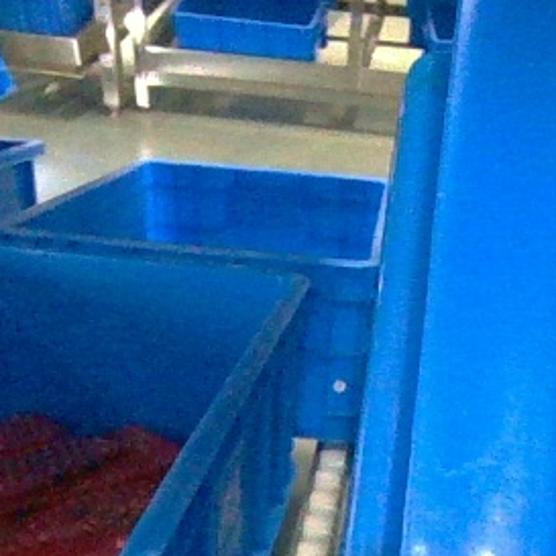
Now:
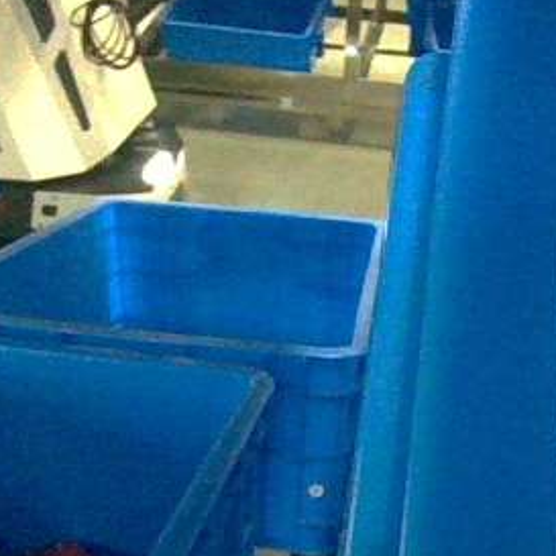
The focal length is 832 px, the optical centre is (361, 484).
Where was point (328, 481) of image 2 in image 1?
[350, 378]
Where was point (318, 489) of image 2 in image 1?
[341, 385]
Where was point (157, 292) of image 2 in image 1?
[189, 242]
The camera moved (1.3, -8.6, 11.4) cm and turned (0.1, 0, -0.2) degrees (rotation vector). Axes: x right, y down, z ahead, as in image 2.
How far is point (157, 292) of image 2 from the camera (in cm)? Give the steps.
Same point in image 1: (189, 242)
Lens distortion: small
With the camera's turn undone = (189, 242) rotated by (-0.1, 0, 0.2) degrees = (190, 243)
Parallax in y = 243 - 292 = -49 px
Pixels from centre = 243 - 484 = -241 px
Depth = (focal length · move down - pixels from centre · move ahead) / parallax = (832 · (-8.6) - (-241) · 11.4) / (-49) = (-7155.2 - (-2747.4)) / (-49) = -4407.8 / (-49) = 90.0 cm
